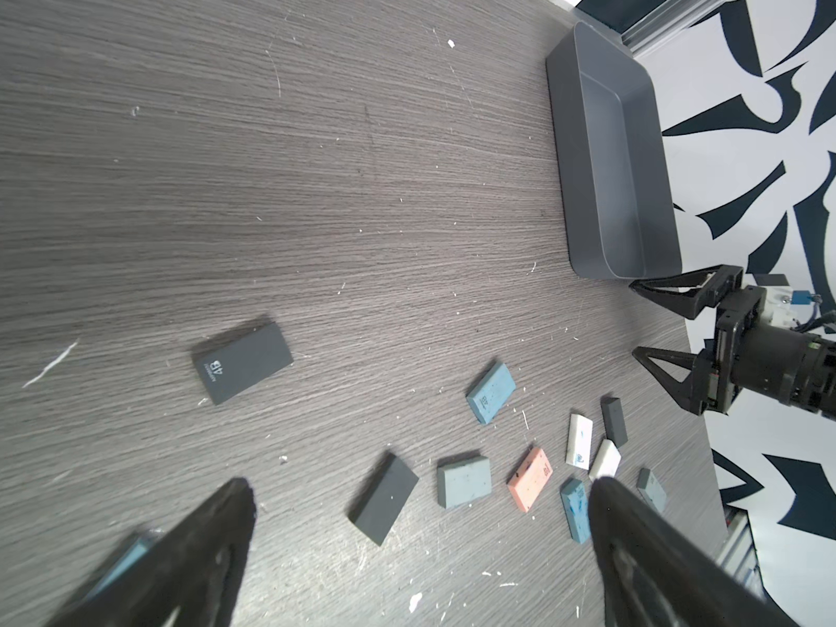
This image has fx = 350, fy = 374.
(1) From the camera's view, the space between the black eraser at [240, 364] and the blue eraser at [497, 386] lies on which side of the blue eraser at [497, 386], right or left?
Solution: Left.
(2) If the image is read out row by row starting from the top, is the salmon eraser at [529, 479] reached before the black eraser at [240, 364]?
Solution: No.
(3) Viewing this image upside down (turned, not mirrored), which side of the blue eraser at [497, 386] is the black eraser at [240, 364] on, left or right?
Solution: Right.
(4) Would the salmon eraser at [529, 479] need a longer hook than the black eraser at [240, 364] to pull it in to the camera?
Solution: Yes.
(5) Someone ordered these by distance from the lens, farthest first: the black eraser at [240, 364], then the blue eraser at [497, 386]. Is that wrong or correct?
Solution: Wrong.
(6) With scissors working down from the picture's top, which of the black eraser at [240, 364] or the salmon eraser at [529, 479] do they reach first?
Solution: The black eraser.
